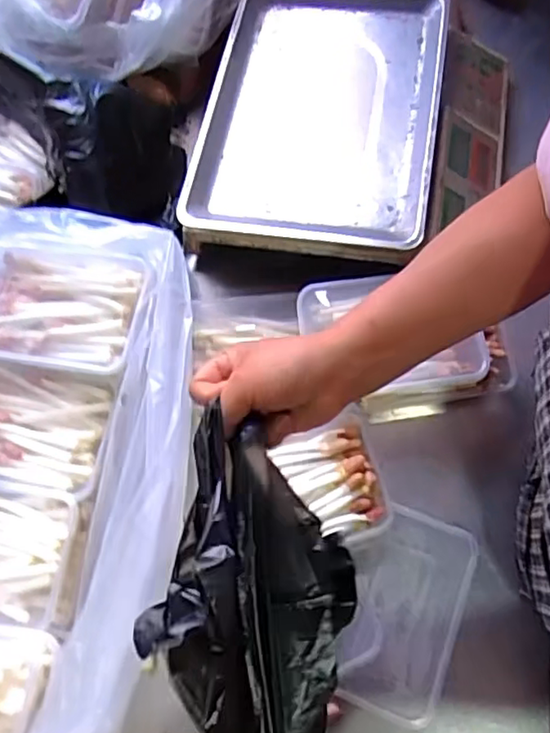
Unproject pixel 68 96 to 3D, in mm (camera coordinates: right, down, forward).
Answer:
(-205, -270, 602)

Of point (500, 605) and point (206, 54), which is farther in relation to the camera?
point (206, 54)

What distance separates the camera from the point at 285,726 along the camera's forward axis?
386 millimetres

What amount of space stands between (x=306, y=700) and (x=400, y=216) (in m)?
0.411

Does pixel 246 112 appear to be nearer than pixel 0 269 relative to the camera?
No

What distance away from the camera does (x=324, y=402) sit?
41.8 cm

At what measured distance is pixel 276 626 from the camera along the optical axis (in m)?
0.392

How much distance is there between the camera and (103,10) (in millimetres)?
645

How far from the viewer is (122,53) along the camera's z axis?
661mm

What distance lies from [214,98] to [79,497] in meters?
0.444

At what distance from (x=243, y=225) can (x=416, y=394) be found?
23.9 cm

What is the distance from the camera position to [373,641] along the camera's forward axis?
56.5cm

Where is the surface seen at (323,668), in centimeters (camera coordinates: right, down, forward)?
(3.0, 18.1, 38.8)

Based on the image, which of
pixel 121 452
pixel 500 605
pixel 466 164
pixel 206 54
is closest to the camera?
pixel 121 452

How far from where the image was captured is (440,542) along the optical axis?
582mm

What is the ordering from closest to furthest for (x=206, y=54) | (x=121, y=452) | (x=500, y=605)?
1. (x=121, y=452)
2. (x=500, y=605)
3. (x=206, y=54)

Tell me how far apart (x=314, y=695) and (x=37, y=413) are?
0.356 m

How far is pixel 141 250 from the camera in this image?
546mm

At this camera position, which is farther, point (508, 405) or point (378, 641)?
point (508, 405)

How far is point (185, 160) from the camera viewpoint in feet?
2.477

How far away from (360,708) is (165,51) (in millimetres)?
691

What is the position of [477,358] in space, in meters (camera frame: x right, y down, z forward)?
(0.186, -0.008, 0.550)

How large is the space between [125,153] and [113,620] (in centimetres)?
45.8
